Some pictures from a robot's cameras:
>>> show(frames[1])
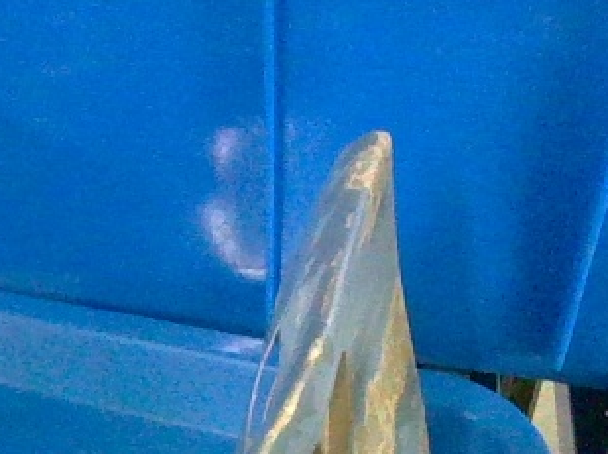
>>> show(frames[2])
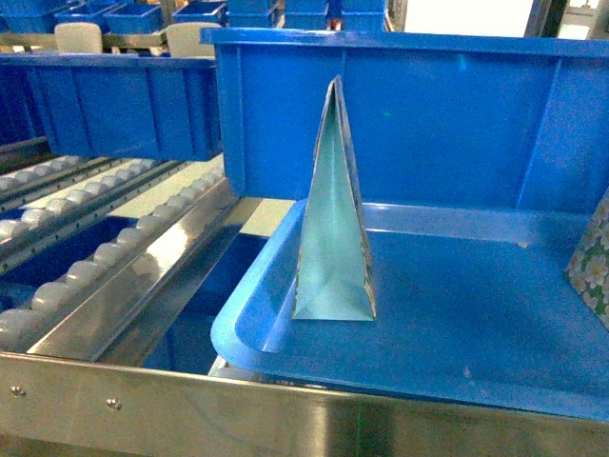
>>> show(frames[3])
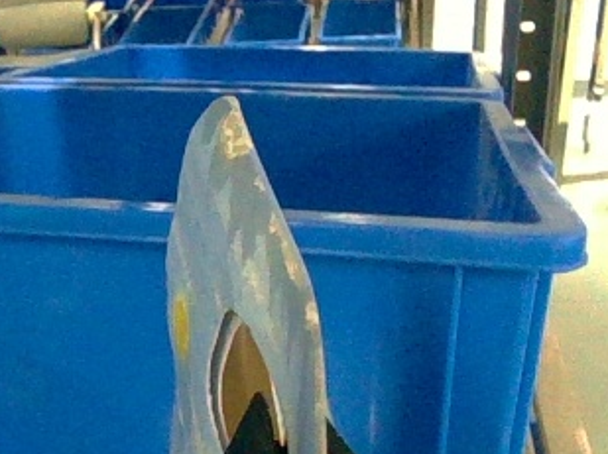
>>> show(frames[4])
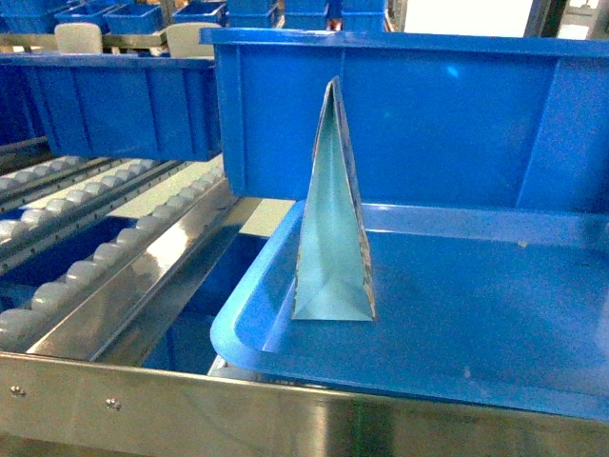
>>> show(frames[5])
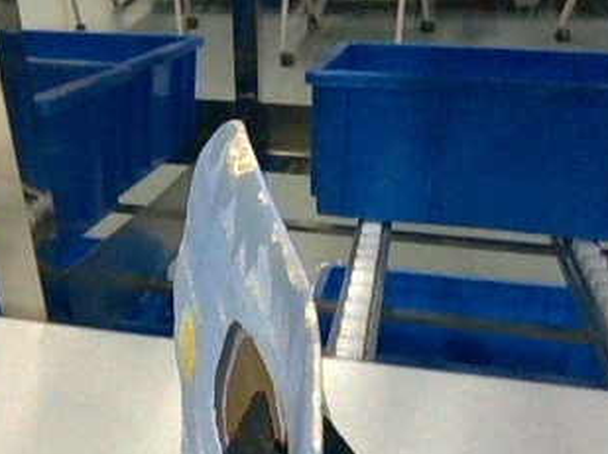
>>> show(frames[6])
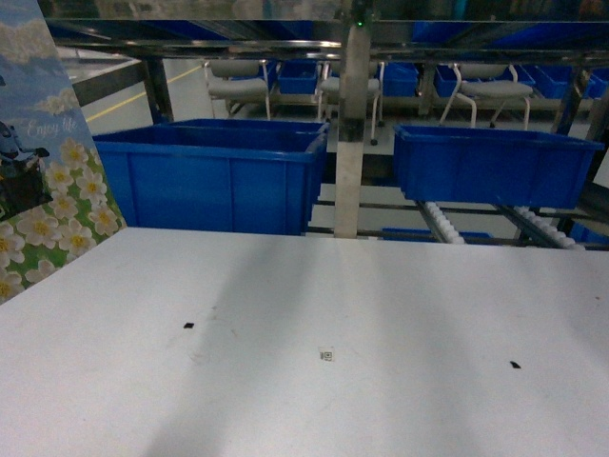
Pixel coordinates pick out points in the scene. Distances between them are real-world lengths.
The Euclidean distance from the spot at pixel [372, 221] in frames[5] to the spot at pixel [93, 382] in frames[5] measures 51 cm.
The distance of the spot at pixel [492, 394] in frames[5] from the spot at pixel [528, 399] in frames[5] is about 2 cm.
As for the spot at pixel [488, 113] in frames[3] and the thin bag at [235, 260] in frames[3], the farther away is the spot at pixel [488, 113] in frames[3].
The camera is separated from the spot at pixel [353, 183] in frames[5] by 93 cm.
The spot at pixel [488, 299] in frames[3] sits 33 cm from the camera.
